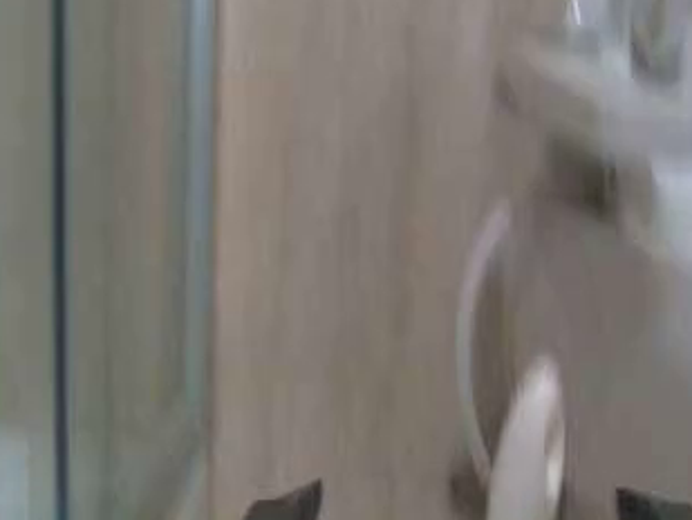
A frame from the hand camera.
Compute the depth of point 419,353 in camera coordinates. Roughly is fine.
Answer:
Around 92 centimeters.
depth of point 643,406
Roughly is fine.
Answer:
Around 50 centimeters.
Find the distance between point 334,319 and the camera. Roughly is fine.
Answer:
Around 93 centimeters.
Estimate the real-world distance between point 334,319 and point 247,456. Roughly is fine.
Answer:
Around 17 centimeters.
